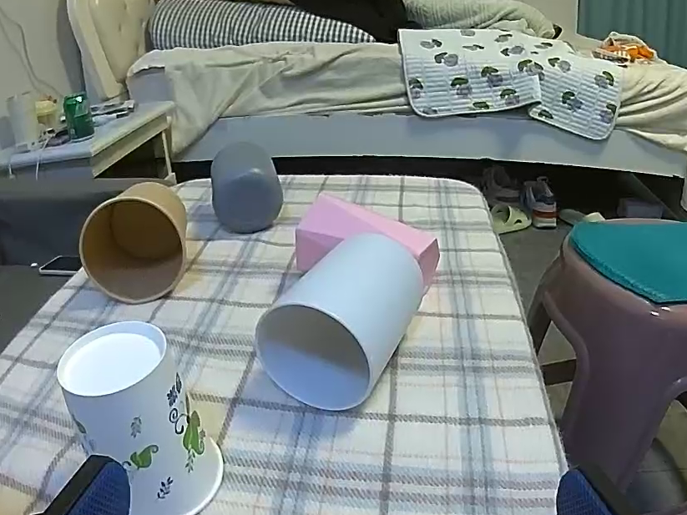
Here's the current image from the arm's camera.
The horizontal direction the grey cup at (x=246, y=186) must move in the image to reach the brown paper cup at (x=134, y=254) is left.
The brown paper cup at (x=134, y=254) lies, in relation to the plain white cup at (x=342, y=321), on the left side of it in the image.
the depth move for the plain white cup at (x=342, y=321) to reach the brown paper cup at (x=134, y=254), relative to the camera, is farther
